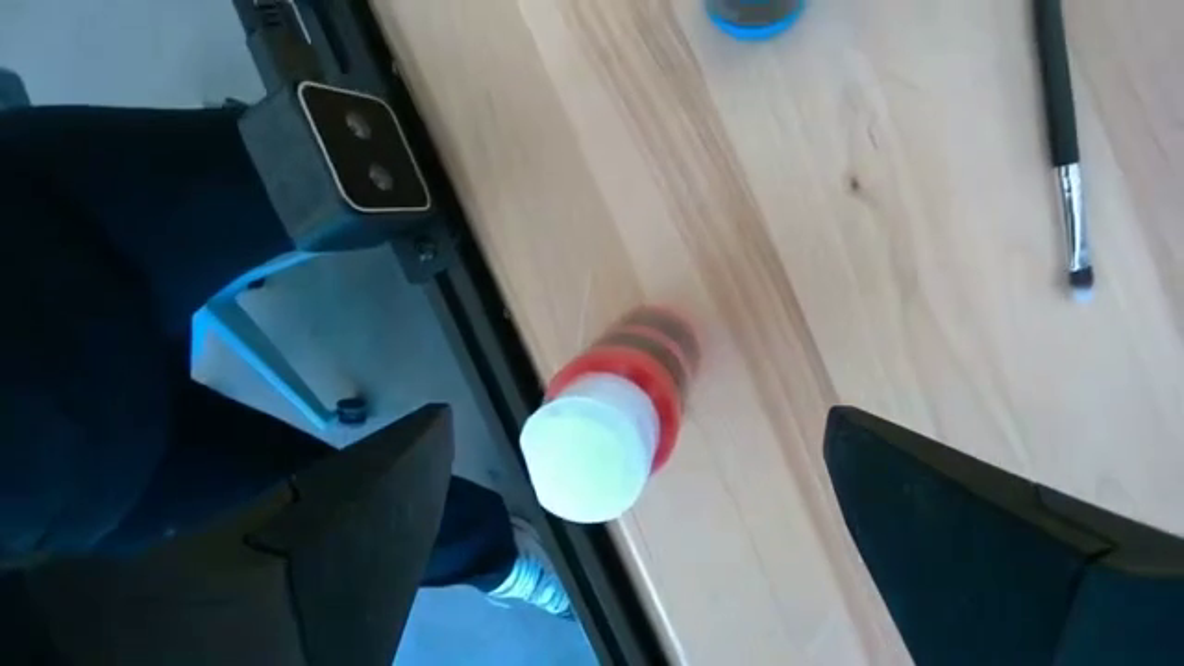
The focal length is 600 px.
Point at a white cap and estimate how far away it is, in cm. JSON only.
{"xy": [589, 433], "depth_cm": 11.9}
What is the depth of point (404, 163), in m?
0.205
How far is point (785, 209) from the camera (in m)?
0.195
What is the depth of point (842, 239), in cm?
19.2
